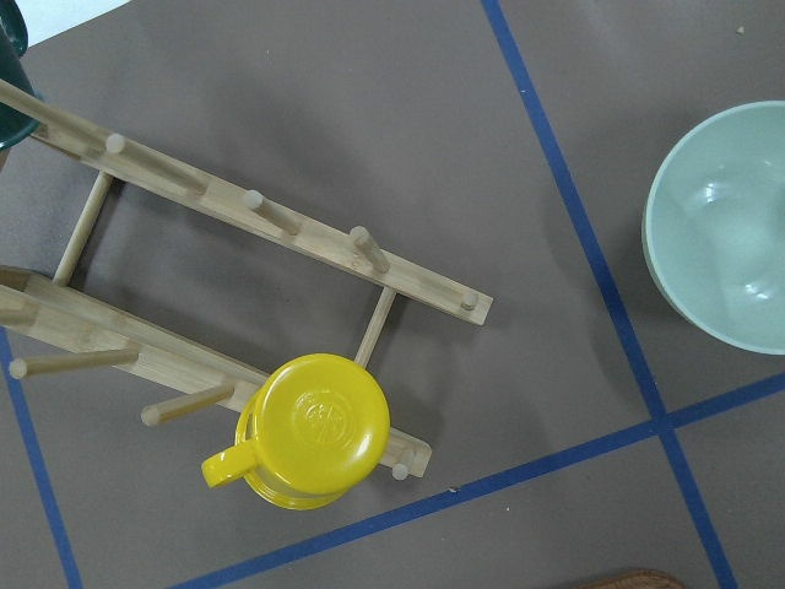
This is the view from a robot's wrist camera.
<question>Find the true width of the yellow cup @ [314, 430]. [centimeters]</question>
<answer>6.4 cm</answer>
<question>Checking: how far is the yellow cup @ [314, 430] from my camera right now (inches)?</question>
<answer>10.5 in</answer>
